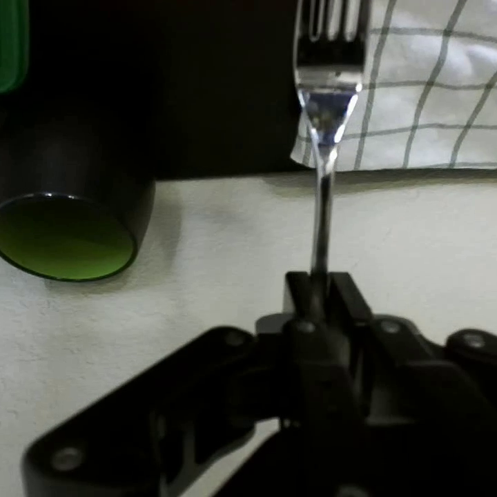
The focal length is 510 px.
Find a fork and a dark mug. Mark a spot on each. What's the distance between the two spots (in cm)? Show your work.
Fork: pixel (320, 47), depth ≈ 15.6 cm
Dark mug: pixel (63, 212), depth ≈ 29.4 cm
Gap across the image ≈ 13.0 cm
Depth gap = 29.4 - 15.6 = 13.8 cm
Total distance = √(gap across the image² + depth gap²) = √(13.0² + 13.8²) = 19.0 cm
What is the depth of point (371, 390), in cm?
12.6
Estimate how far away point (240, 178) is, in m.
0.427
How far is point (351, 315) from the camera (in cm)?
13.7
